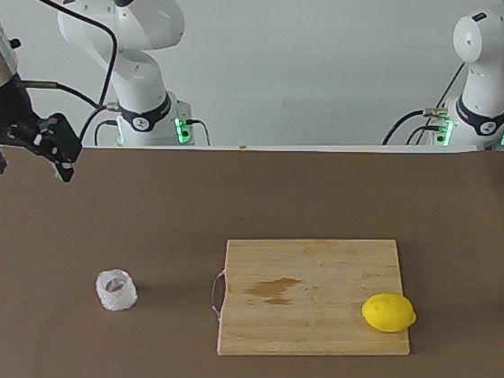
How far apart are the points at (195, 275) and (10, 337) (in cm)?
33.6
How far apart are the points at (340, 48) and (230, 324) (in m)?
1.131
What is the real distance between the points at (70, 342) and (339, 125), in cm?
133.0
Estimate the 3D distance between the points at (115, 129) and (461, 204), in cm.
84.2
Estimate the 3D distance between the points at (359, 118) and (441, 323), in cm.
116.3
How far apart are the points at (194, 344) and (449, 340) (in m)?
0.447
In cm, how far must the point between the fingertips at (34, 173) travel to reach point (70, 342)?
35.0
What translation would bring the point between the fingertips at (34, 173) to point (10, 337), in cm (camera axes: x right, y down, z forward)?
-15.5, 25.4, 23.3
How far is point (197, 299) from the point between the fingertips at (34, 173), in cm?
37.9
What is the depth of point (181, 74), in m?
1.831
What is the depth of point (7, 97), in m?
0.597
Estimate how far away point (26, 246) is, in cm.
108.4
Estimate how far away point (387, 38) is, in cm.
173.3
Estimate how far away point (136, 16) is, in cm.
108.5
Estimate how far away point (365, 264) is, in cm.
104.8
